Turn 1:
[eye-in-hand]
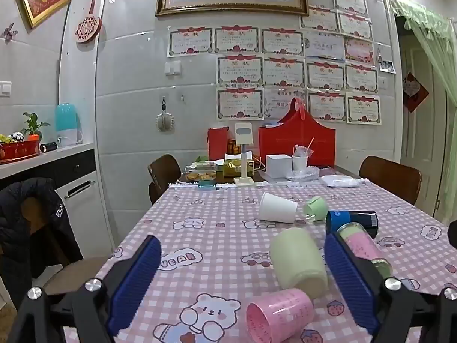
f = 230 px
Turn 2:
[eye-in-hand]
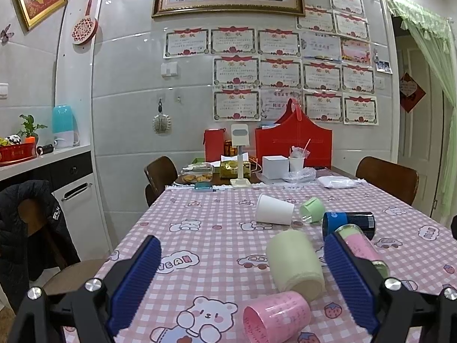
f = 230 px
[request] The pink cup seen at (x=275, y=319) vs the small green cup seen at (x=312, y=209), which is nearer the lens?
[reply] the pink cup
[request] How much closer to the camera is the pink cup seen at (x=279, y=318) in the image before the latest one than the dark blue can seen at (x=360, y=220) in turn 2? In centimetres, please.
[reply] 21.6 cm
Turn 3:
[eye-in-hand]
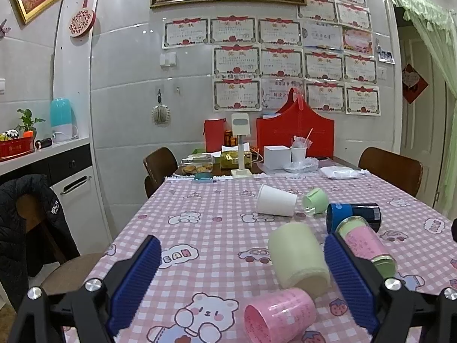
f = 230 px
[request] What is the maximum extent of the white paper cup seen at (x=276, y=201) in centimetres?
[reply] 9.2 cm
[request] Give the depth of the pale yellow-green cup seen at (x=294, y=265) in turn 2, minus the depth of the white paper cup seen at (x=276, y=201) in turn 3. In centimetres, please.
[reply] -23.5 cm
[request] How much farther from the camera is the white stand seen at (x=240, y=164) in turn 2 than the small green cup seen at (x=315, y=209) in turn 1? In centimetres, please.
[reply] 35.4 cm
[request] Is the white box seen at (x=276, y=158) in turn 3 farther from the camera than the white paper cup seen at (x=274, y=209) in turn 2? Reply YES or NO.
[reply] YES
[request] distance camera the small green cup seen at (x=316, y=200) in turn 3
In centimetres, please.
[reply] 52.2 cm
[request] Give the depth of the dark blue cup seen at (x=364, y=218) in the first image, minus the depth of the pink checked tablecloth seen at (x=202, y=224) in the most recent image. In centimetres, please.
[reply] -8.6 cm
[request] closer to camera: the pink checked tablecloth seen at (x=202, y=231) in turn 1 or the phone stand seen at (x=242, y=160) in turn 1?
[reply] the pink checked tablecloth
